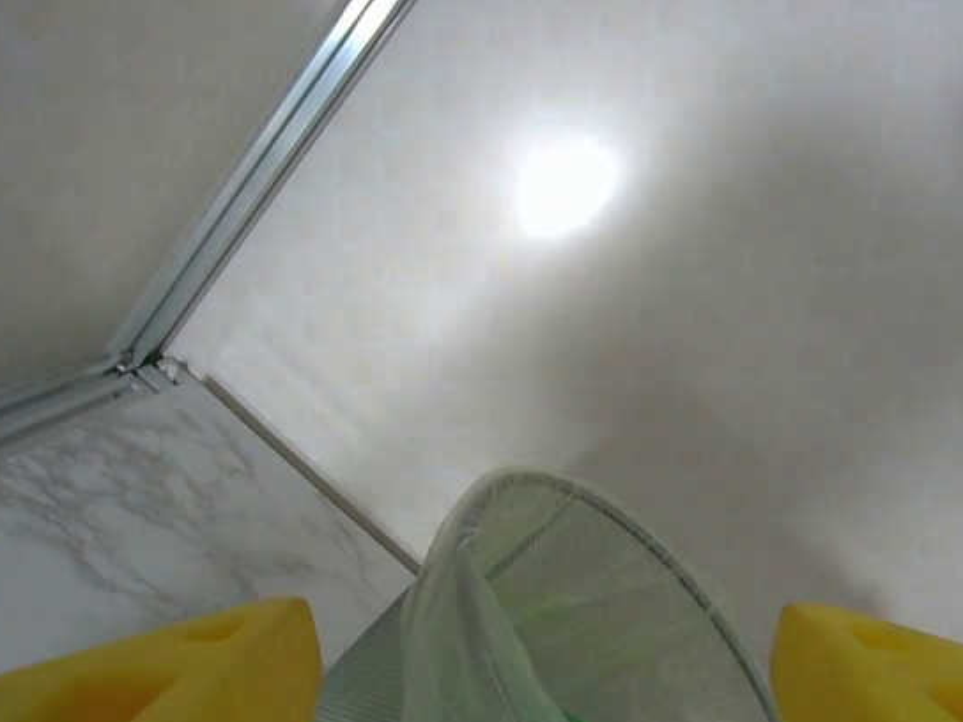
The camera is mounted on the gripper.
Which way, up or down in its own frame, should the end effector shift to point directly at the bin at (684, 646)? Down.
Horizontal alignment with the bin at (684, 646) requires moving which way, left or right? Right.
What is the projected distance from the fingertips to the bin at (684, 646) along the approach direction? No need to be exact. 28 cm.
